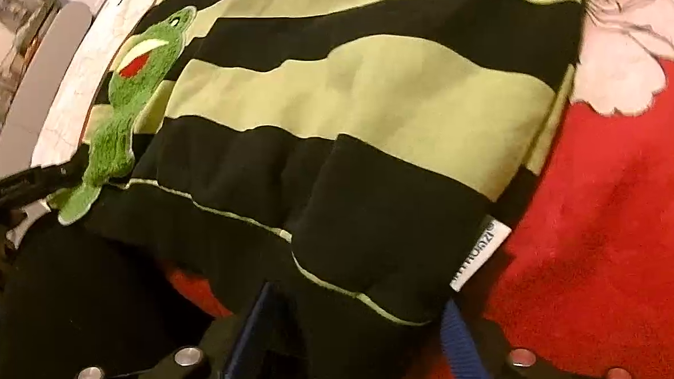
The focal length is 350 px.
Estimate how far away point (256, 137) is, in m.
0.158
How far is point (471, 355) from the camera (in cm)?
7.6
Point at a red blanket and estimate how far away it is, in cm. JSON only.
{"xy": [645, 226], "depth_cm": 8.3}
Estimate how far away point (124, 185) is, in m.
0.222
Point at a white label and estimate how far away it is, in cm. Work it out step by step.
Location: (478, 248)
Endpoints: (457, 291), (502, 223)
Size in the image = sqrt((502 - 457)^2 + (291 - 223)^2) = 82 px
Physical size: about 2.4 cm
Depth = focal length * physical size / size in the image = 350 * 2.4 / 82 = 10.2 cm
